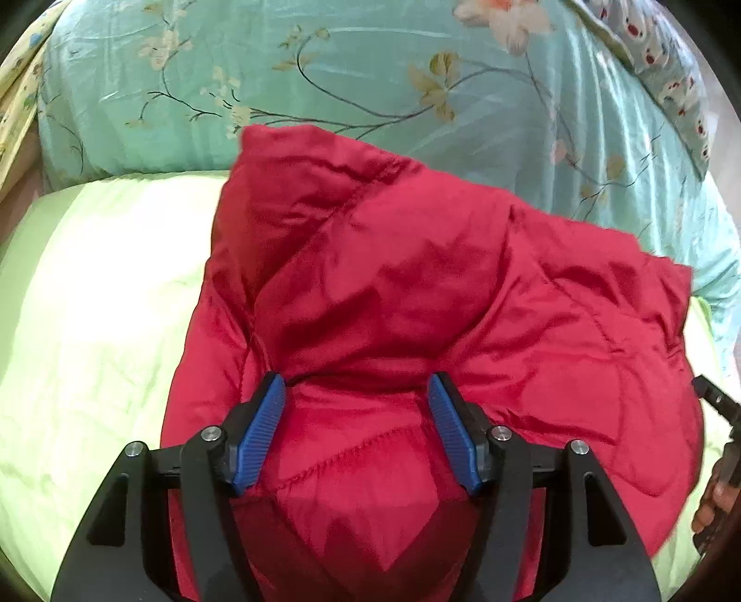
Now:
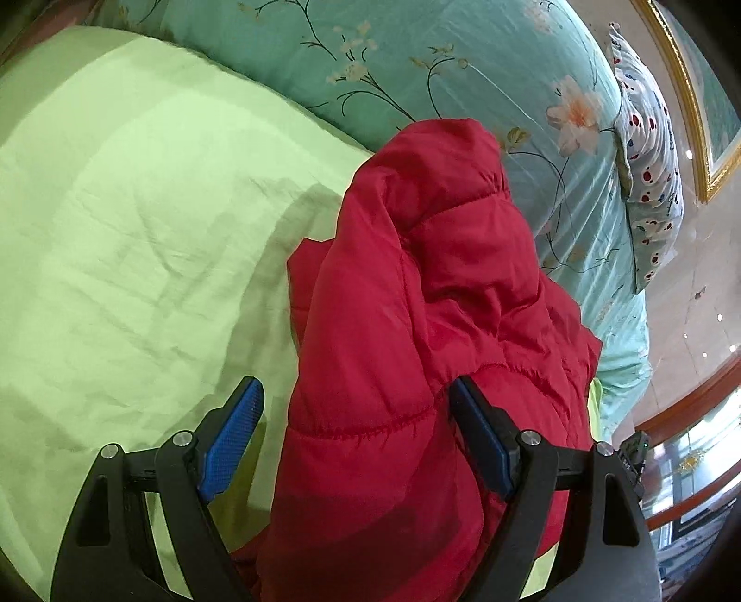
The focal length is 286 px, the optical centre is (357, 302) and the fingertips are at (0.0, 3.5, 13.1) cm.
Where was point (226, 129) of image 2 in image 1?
[158, 237]
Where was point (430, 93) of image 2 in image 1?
[315, 84]
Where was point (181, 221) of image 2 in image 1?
[130, 341]
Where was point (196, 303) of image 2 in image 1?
[151, 402]
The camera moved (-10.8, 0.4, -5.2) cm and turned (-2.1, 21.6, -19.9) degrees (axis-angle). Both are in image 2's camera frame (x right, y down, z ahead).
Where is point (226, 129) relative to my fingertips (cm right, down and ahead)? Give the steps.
In image 1: (158, 237)
Lens distortion: too large to triangulate
Depth by eye ≈ 17.5 cm
Right of the camera ≈ -10.1 cm
Down from the camera ≈ -13.5 cm
From the fingertips = (right, down, depth) - fingertips = (-10.1, -13.5, 17.5) - (0.0, 3.5, 13.1) = (-10.1, -17.0, 4.4) cm
Between the fingers? no
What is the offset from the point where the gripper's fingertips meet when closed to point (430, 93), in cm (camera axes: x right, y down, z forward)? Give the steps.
In image 1: (315, 84)
Lens distortion: too large to triangulate
Depth by eye ≈ 22.0 cm
Right of the camera ≈ 7.2 cm
Down from the camera ≈ -20.7 cm
From the fingertips = (right, down, depth) - fingertips = (7.2, -20.7, 22.0) - (0.0, 3.5, 13.1) = (7.2, -24.2, 8.9) cm
Between the fingers? no
